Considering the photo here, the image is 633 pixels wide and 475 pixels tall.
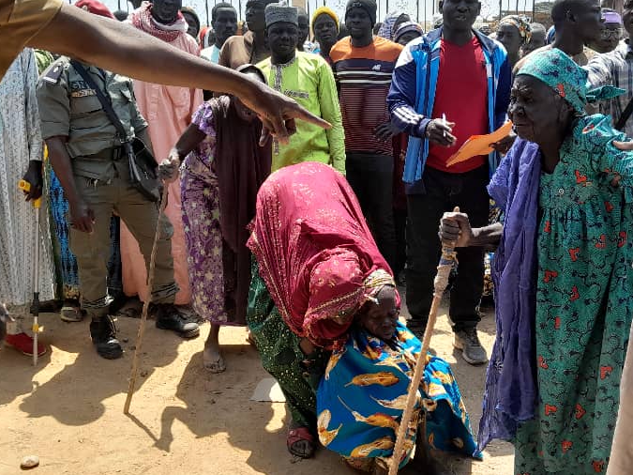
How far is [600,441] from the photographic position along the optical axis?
2.79m

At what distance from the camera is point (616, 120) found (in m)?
4.34

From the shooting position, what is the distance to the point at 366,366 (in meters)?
3.37

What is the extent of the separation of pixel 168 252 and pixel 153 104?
1.23 metres

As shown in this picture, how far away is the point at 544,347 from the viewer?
113 inches

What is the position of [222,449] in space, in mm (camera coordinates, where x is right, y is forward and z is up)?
(-525, 4013, -1186)

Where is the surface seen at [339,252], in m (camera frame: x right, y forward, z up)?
(0.11, 3.38, -0.07)

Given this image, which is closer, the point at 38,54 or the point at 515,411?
the point at 515,411

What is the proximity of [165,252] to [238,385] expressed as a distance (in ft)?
4.42

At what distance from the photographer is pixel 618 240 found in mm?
2749

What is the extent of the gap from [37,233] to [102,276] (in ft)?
2.06

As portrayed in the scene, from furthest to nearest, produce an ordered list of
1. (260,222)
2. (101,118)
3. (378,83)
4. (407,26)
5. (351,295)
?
(407,26) > (378,83) > (101,118) > (260,222) > (351,295)

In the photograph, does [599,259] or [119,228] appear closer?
[599,259]

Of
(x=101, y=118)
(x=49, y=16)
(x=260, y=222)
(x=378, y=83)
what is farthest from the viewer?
(x=378, y=83)

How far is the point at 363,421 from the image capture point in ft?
11.1

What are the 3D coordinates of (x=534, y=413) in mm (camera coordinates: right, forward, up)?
(916, 2971, -740)

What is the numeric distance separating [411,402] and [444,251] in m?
0.65

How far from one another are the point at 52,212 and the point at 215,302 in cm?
172

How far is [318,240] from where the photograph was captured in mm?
3464

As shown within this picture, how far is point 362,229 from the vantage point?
12.1ft

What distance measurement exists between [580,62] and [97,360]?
4.41 m

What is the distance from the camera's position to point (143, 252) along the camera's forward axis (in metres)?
5.47

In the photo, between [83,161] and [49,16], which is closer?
[49,16]
